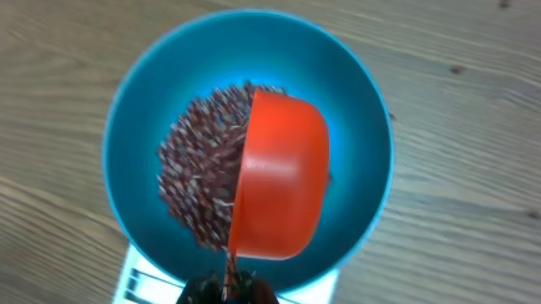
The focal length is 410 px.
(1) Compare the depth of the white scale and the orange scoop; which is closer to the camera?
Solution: The orange scoop
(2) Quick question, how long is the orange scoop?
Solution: Approx. 5.6 centimeters
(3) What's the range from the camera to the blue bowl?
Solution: Approx. 27.5 centimeters
